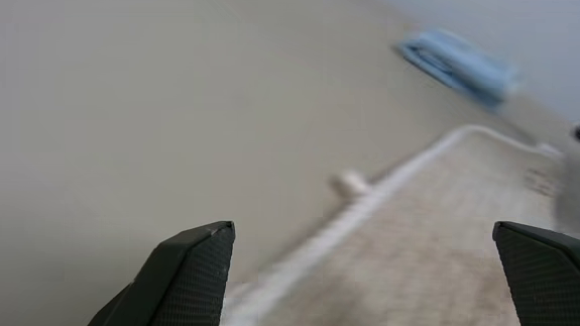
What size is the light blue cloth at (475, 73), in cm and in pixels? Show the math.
True size: about 16.3 cm
Edges: (413, 38), (511, 93)
Size in pixels = sqrt((511 - 413)^2 + (93 - 38)^2) = 112 px
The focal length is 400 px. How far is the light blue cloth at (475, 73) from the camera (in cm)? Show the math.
Distance = focal length * true size / size in pixels = 400 * 16.3 / 112 = 58.2 cm
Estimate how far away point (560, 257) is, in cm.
7.5
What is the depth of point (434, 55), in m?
0.585
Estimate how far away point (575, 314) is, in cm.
7.1
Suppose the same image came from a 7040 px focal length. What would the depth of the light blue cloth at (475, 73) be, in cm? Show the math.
Distance = focal length * true size / size in pixels = 7040 * 16.3 / 112 = 1024.6 cm
